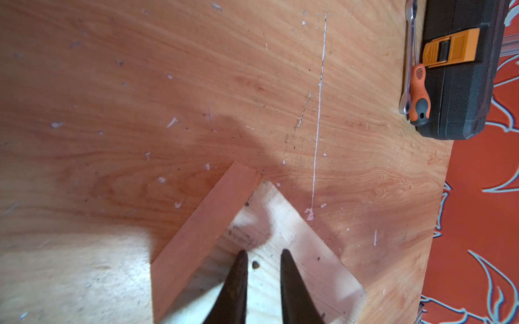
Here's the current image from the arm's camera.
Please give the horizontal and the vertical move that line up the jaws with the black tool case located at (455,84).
28.0 centimeters right and 5.7 centimeters up to line up with the black tool case located at (455,84).
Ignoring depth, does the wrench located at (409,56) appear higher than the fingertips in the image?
Yes.
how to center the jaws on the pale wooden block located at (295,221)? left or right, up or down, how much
Roughly 2.0 centimeters right and 0.5 centimeters up.
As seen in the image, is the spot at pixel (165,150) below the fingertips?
No.
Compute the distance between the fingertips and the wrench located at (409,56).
That's about 32.0 centimeters.
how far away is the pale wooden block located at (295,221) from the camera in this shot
Its depth is about 11.1 centimeters.
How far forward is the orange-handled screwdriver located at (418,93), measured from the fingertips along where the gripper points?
Estimated 21.3 centimeters.
